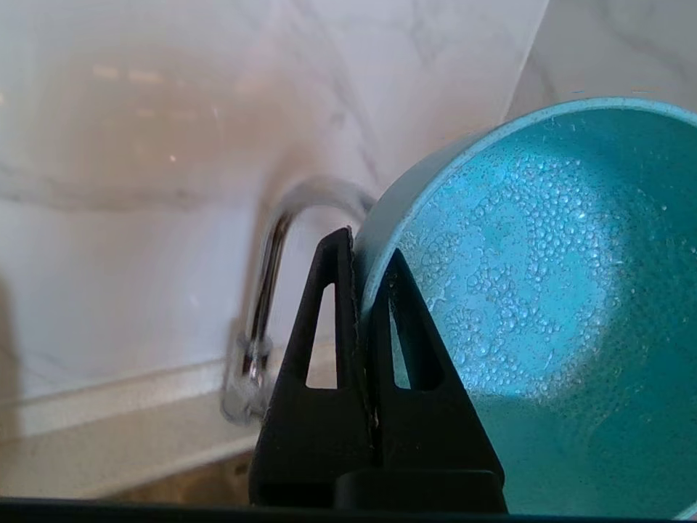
Which is the more distant of pixel [604, 247] and pixel [137, 96]? Tell me briefly.
=> pixel [137, 96]
the depth at pixel [206, 247]? Give it in inches. Tell me briefly.
=> Looks like 21.0in.
Compare the depth of pixel [633, 357] and pixel [404, 70]; which is closer to the camera? Tell me briefly.
=> Pixel [633, 357], I think.
